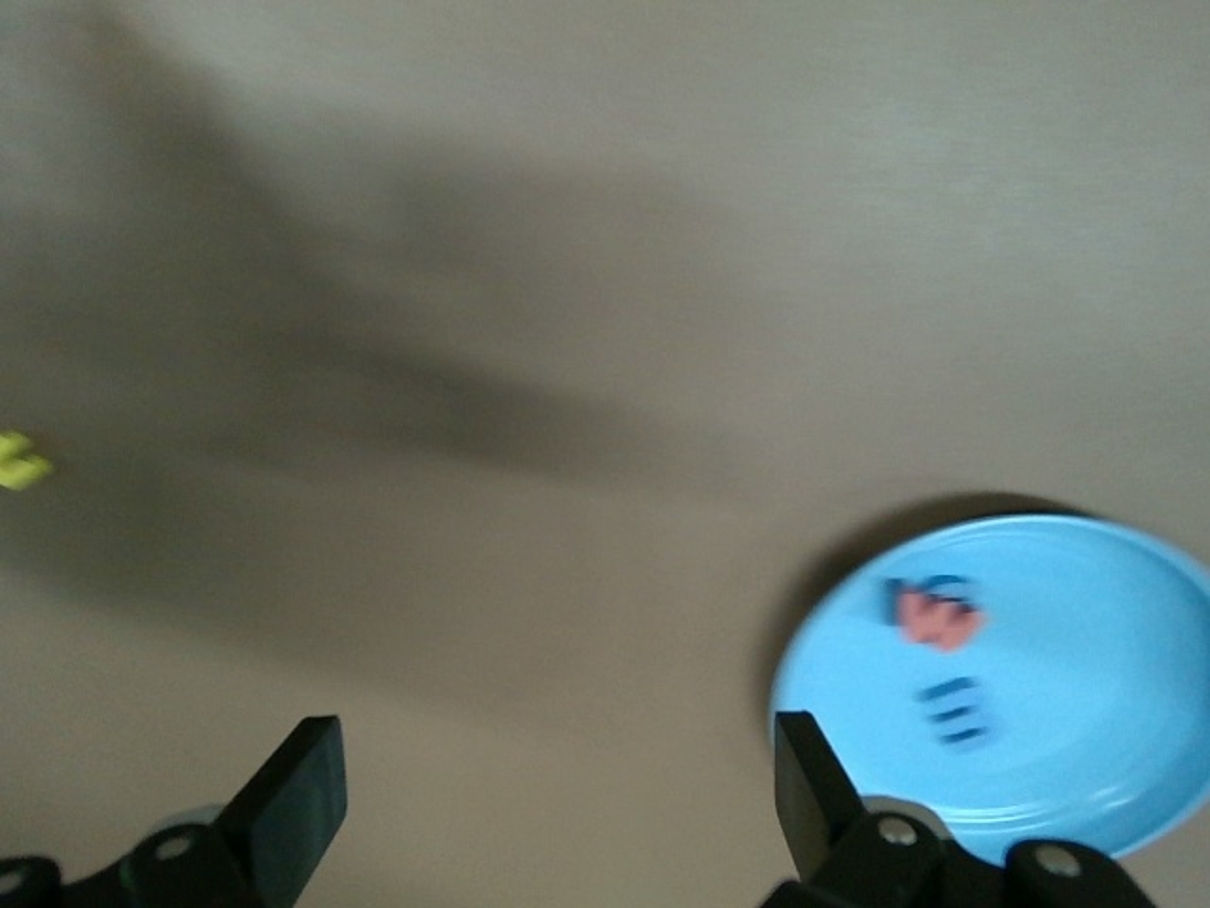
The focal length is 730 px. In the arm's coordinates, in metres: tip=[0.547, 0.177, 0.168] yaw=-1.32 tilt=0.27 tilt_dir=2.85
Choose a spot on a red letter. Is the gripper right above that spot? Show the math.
Red letter: at (936, 613)
Going straight down, the gripper lands at: (634, 460)
Error right in the picture ≈ 0.131 m
Error up in the picture ≈ -0.059 m
Picture right, in the arm's axes = (cos(yaw), sin(yaw)) = (cos(-1.32), sin(-1.32)) = (0.248, -0.969)
Picture up, in the arm's axes = (-sin(yaw), cos(yaw)) = (0.969, 0.248)
Move = error right * picture right + error up * picture up = 0.131 * (0.248, -0.969) + (-0.059) * (0.969, 0.248) = (-0.025, -0.142) m
Target = tip + move = (0.547, 0.177) + (-0.025, -0.142) = (0.522, 0.035) m
Length of the move = sqrt((-0.025)^2 + (-0.142)^2) = 0.144 m
Lined up (within 0.02 m)? 0.144 >= 0.02, so no
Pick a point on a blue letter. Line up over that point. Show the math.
Blue letter: at (957, 712)
Going straight down, the gripper lands at: (634, 460)
Error right in the picture ≈ 0.152 m
Error up in the picture ≈ -0.117 m
Picture right, in the arm's axes = (cos(yaw), sin(yaw)) = (cos(-1.32), sin(-1.32)) = (0.248, -0.969)
Picture up, in the arm's axes = (-sin(yaw), cos(yaw)) = (0.969, 0.248)
Move = error right * picture right + error up * picture up = 0.152 * (0.248, -0.969) + (-0.117) * (0.969, 0.248) = (-0.076, -0.176) m
Target = tip + move = (0.547, 0.177) + (-0.076, -0.176) = (0.471, 0.001) m
Length of the move = sqrt((-0.076)^2 + (-0.176)^2) = 0.192 m
Lined up already (within 0.02 m)? 0.192 >= 0.02, so no
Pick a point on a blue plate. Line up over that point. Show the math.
Blue plate: at (1078, 768)
Going straight down, the gripper lands at: (634, 460)
Error right in the picture ≈ 0.213 m
Error up in the picture ≈ -0.147 m
Picture right, in the arm's axes = (cos(yaw), sin(yaw)) = (cos(-1.32), sin(-1.32)) = (0.248, -0.969)
Picture up, in the arm's axes = (-sin(yaw), cos(yaw)) = (0.969, 0.248)
Move = error right * picture right + error up * picture up = 0.213 * (0.248, -0.969) + (-0.147) * (0.969, 0.248) = (-0.090, -0.243) m
Target = tip + move = (0.547, 0.177) + (-0.090, -0.243) = (0.457, -0.066) m
Length of the move = sqrt((-0.090)^2 + (-0.243)^2) = 0.259 m
Lined up already (within 0.02 m)? 0.259 >= 0.02, so no
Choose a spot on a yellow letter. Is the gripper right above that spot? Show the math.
Yellow letter: at (17, 460)
Going straight down, the gripper lands at: (634, 460)
Error right in the picture ≈ -0.303 m
Error up in the picture ≈ -0.008 m
Picture right, in the arm's axes = (cos(yaw), sin(yaw)) = (cos(-1.32), sin(-1.32)) = (0.248, -0.969)
Picture up, in the arm's axes = (-sin(yaw), cos(yaw)) = (0.969, 0.248)
Move = error right * picture right + error up * picture up = -0.303 * (0.248, -0.969) + (-0.008) * (0.969, 0.248) = (-0.083, 0.292) m
Target = tip + move = (0.547, 0.177) + (-0.083, 0.292) = (0.464, 0.469) m
Length of the move = sqrt((-0.083)^2 + 0.292^2) = 0.304 m
Lined up (within 0.02 m)? 0.304 >= 0.02, so no
